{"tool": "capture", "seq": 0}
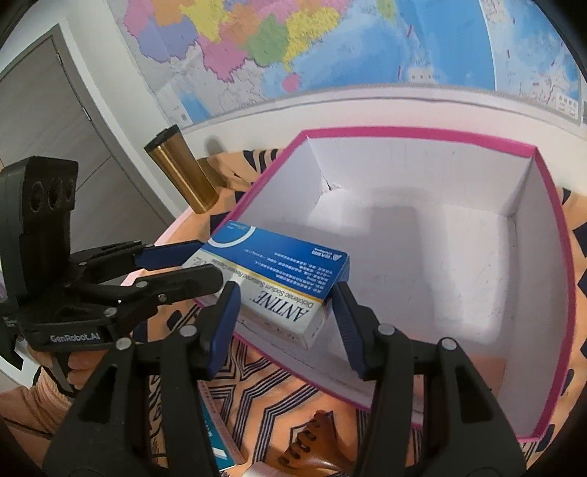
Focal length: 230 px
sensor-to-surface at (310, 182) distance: 30.7 cm.
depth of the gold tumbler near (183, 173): 41.3 cm.
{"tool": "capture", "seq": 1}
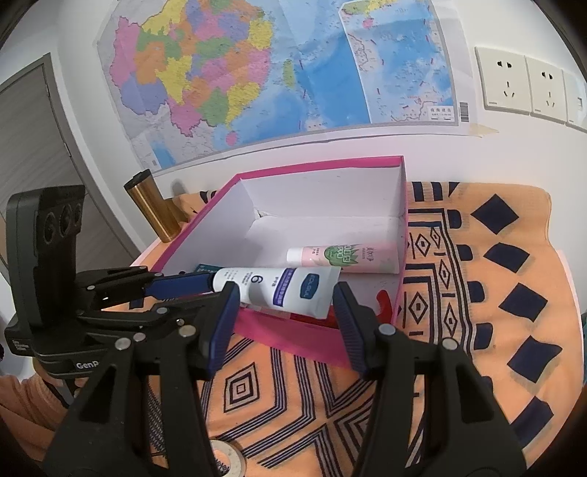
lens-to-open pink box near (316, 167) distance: 32.5 cm.
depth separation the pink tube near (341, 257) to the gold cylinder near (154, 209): 22.9 cm.
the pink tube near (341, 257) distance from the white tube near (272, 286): 16.0 cm.
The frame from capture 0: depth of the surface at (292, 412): 15.9 cm.
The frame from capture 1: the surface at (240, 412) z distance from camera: 17.8 cm.
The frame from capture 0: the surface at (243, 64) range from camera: 29.2 cm.
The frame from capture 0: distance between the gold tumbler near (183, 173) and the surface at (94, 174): 107.4 cm.
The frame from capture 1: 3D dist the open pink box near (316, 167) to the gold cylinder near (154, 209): 41.8 cm.
